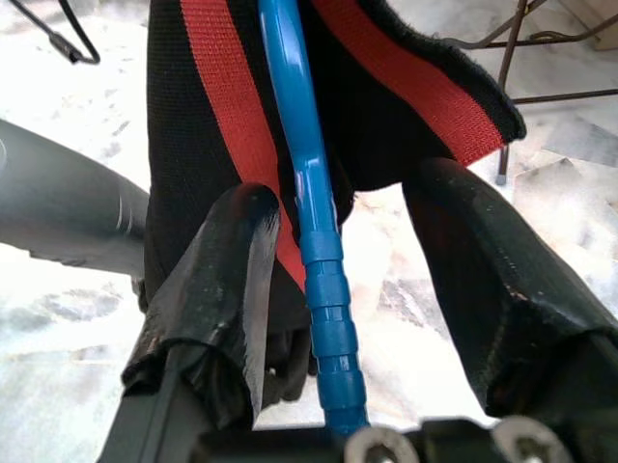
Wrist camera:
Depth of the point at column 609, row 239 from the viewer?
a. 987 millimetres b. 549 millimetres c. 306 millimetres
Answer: a
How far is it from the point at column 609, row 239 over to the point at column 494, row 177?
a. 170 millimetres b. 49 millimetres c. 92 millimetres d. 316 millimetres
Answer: d
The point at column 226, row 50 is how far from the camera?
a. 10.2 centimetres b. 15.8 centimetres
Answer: a
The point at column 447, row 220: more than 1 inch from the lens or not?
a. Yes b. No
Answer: a
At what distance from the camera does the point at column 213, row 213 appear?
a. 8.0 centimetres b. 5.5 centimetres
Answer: a
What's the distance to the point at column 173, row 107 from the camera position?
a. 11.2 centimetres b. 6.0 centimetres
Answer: a
